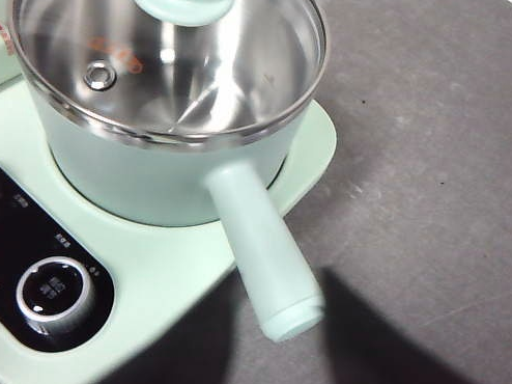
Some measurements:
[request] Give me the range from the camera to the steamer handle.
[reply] About 20.8 centimeters
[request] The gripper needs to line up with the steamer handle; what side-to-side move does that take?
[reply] 0.7 centimeters left
